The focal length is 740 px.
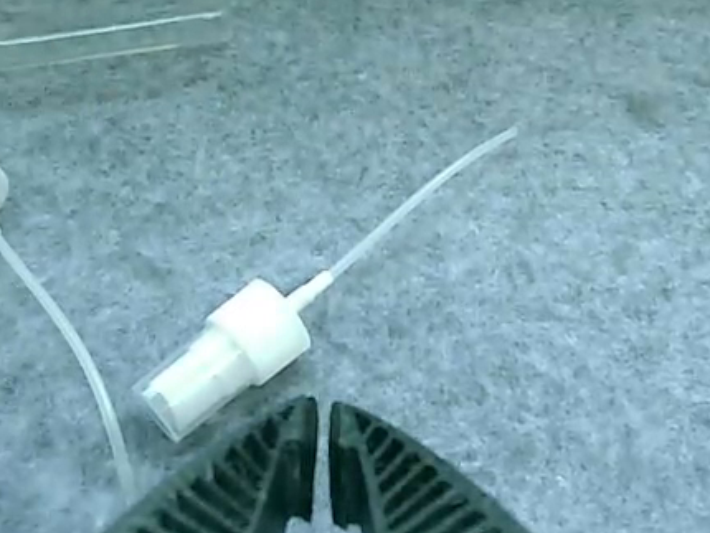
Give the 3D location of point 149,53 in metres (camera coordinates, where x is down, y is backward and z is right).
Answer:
(-0.076, -0.270, -0.073)

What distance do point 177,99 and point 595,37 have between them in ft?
0.517

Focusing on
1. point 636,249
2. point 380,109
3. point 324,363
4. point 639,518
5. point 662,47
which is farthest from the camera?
point 662,47

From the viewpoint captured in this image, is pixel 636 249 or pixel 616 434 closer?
pixel 616 434

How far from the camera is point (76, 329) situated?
0.202 metres

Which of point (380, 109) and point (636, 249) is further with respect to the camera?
point (380, 109)

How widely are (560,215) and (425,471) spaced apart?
141mm

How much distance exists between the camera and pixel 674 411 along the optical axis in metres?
0.191

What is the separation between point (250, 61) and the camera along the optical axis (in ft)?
0.883

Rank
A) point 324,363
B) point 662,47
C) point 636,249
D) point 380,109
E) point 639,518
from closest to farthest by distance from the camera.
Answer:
1. point 639,518
2. point 324,363
3. point 636,249
4. point 380,109
5. point 662,47

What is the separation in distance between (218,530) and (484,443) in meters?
0.101

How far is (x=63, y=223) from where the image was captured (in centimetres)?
22.3

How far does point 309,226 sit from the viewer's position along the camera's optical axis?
225 mm

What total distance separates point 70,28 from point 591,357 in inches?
8.50

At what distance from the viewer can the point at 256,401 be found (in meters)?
0.190

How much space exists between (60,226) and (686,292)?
0.184 m

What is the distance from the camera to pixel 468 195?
0.234 metres

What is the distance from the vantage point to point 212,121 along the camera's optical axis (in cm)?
25.1

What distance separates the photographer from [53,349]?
0.199 metres

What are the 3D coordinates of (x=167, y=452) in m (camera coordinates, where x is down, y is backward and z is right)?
(0.046, -0.182, -0.046)

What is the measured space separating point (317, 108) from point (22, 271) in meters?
0.108

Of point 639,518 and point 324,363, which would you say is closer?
point 639,518

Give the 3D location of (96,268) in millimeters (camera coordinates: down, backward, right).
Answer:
(0, -214, -73)
